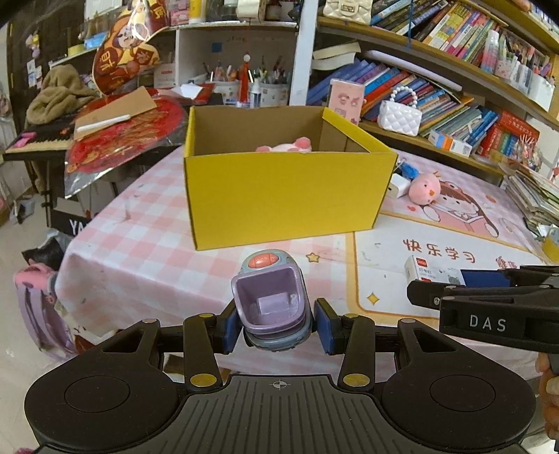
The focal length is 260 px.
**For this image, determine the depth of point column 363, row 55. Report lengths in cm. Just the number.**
60.3

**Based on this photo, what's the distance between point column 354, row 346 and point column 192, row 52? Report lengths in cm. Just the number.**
97.1

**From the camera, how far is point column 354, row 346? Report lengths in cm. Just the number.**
7.7

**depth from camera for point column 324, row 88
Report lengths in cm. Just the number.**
66.4

